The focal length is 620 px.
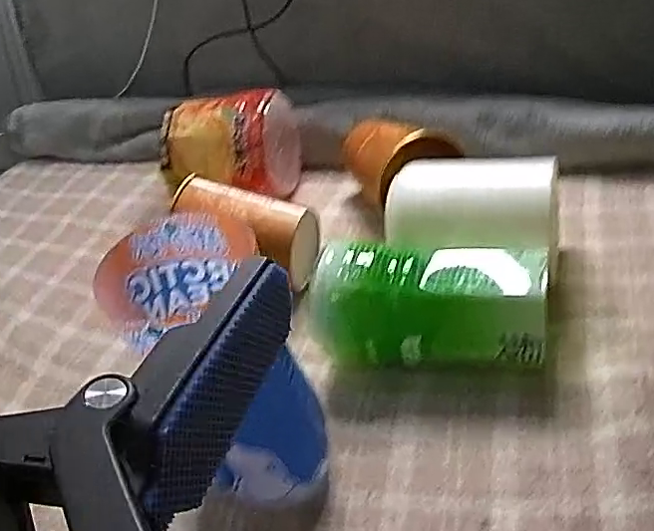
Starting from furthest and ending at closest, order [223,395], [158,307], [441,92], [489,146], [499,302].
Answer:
1. [441,92]
2. [489,146]
3. [499,302]
4. [158,307]
5. [223,395]

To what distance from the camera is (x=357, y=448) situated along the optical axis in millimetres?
292

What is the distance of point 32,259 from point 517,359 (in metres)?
0.39

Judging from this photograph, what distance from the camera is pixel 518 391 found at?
295 mm

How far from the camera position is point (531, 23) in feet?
1.42

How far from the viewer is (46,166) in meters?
0.62

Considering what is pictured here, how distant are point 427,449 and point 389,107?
11.59 inches

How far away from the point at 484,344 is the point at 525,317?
2.4cm

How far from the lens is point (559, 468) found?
254 mm

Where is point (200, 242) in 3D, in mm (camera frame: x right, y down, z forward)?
(-52, -7, 251)

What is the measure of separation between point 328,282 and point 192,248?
79 millimetres

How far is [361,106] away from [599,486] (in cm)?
35.3

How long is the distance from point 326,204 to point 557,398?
24.7cm

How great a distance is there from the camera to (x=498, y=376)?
306 millimetres

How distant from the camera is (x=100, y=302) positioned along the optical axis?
0.716ft

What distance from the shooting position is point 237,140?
440 millimetres

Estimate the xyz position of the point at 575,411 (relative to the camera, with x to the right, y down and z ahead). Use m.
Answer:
(0.113, 0.075, 0.274)

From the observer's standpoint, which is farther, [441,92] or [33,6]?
[33,6]

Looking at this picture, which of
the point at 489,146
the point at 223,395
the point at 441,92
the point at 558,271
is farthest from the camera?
the point at 441,92

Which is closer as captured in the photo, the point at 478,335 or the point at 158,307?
the point at 158,307

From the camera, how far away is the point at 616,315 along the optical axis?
0.32 metres

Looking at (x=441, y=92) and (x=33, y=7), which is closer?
(x=441, y=92)

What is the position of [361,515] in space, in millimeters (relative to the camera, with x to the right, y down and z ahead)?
(8, 113, 262)
